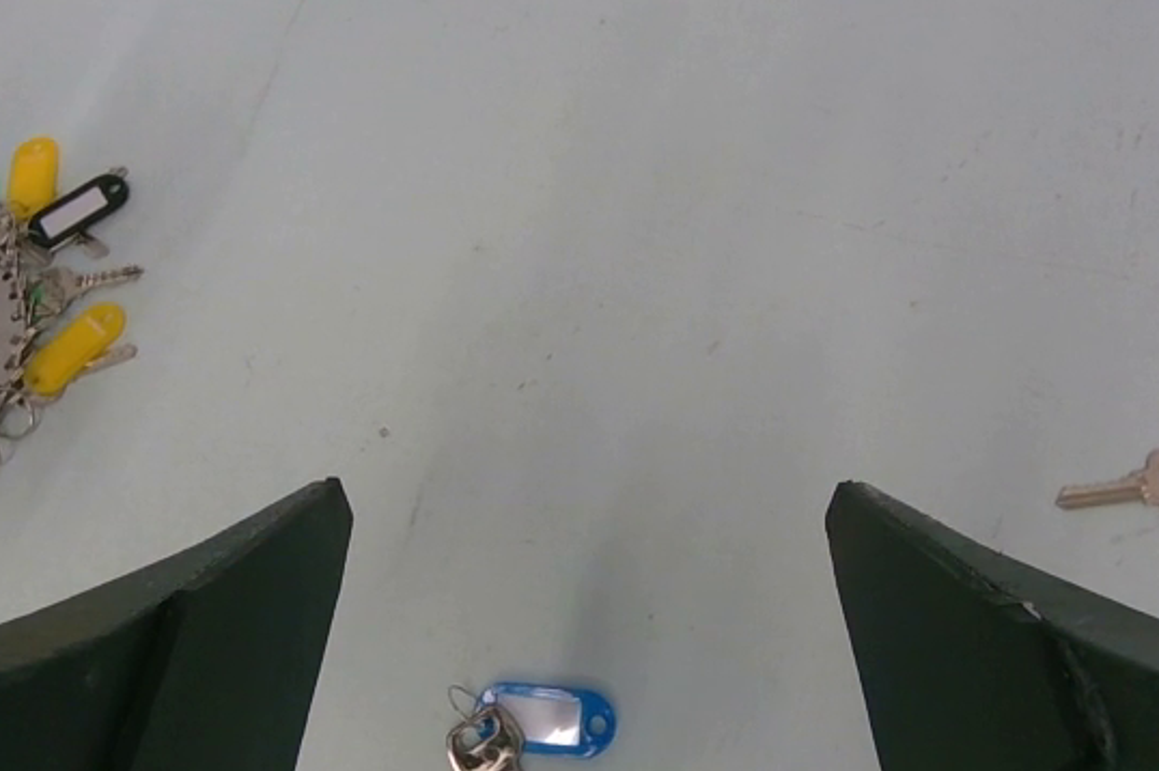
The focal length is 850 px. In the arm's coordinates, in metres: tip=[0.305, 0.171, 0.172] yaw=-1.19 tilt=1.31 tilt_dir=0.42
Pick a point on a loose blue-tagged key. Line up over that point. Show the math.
Loose blue-tagged key: at (548, 722)
Going straight down, the gripper lands at: (654, 637)
Offset right in the image: about -0.037 m
Offset up in the image: about -0.028 m
Image right, in the arm's axes = (cos(yaw), sin(yaw)) = (cos(-1.19), sin(-1.19)) = (0.372, -0.928)
Image up, in the arm's axes = (-sin(yaw), cos(yaw)) = (0.928, 0.372)
Move = offset right * image right + offset up * image up = -0.037 * (0.372, -0.928) + (-0.028) * (0.928, 0.372) = (-0.040, 0.024) m
New position = tip + move = (0.305, 0.171) + (-0.040, 0.024) = (0.265, 0.195) m
Length of the move = sqrt((-0.040)^2 + 0.024^2) = 0.047 m
Already lined up (within 0.02 m)? 0.047 >= 0.02, so no
